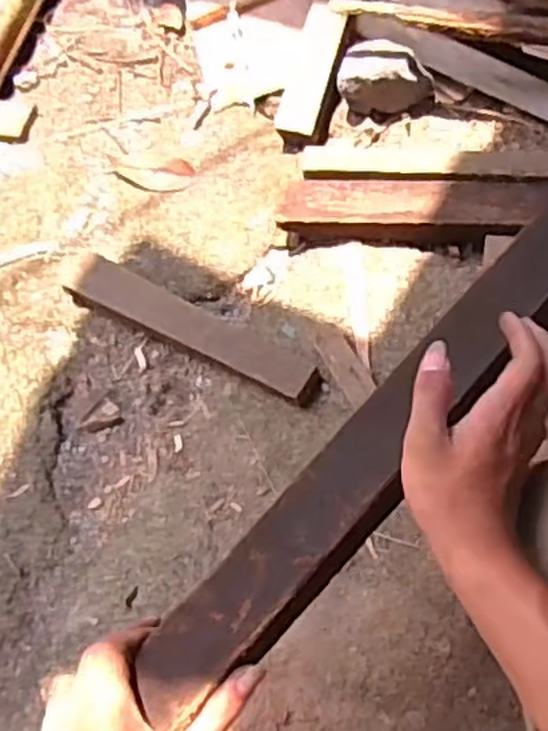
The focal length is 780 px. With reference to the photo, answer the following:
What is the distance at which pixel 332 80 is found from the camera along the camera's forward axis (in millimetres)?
1044

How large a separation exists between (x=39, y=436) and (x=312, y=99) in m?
0.547

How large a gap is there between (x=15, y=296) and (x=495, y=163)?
0.615 metres

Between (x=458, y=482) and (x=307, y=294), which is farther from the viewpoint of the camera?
(x=307, y=294)

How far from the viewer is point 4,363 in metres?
1.006

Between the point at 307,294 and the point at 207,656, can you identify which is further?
the point at 307,294

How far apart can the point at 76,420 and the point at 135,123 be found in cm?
43.9

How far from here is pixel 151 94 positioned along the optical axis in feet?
3.815

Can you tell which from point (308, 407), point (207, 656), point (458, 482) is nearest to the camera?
point (458, 482)

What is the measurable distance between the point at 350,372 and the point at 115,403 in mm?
286

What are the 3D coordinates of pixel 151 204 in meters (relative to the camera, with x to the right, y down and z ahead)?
(-0.150, -0.208, 1.070)

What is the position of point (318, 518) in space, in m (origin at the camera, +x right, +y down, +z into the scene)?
(0.030, 0.097, 0.494)

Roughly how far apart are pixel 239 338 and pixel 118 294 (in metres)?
0.151

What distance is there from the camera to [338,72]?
3.369 ft

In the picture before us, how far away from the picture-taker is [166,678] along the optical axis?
1.515 feet

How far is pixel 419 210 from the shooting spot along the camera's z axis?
0.923 metres

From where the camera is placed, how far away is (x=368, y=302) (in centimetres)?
92.8

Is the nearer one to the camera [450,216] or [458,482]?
[458,482]

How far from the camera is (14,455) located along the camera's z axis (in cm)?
94.3

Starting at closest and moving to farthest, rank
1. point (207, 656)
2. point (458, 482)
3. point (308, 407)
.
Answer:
point (458, 482)
point (207, 656)
point (308, 407)

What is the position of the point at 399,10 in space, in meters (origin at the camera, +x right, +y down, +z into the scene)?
(0.158, -0.433, 0.951)

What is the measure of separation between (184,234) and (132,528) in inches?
15.15

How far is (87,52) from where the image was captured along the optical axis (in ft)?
3.996
